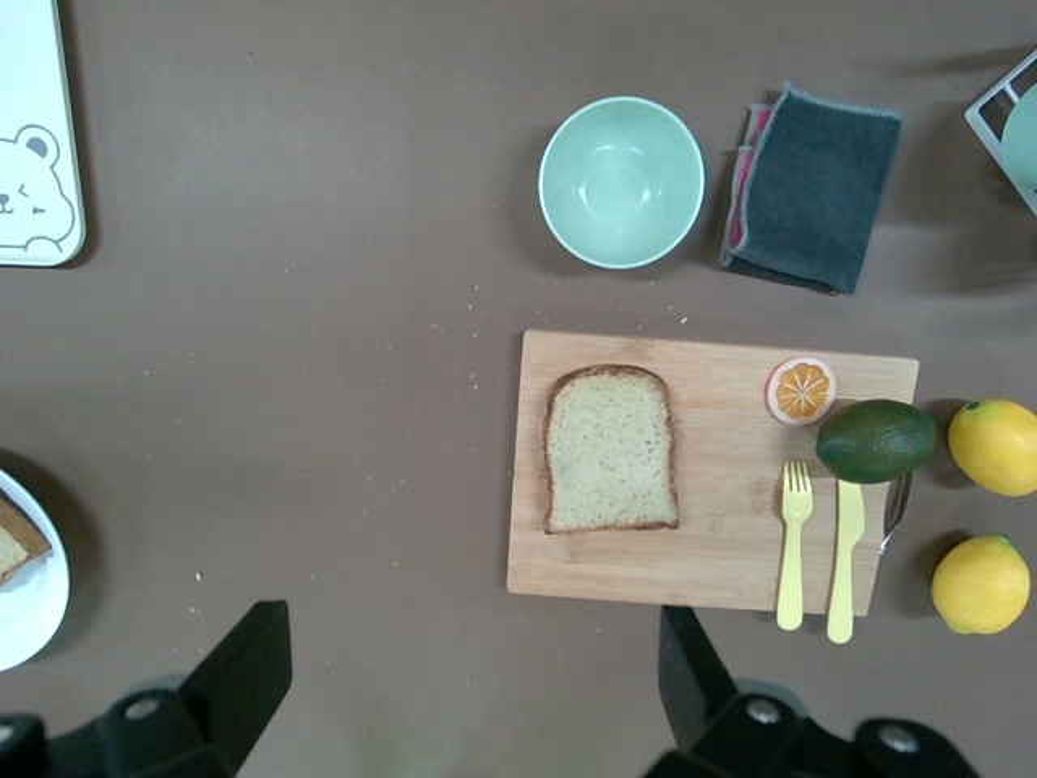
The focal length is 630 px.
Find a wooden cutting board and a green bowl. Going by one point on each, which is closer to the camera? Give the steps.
Wooden cutting board: at (721, 559), depth ~ 55.4 cm
Green bowl: at (621, 166), depth ~ 48.2 cm
Comparison: 48.2 < 55.4
Closer to the camera: green bowl
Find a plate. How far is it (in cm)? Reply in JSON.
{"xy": [34, 598], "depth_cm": 56.9}
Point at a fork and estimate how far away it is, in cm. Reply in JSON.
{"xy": [798, 493], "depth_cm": 52.7}
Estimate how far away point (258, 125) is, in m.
0.500
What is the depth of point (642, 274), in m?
0.517
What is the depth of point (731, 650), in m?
0.586
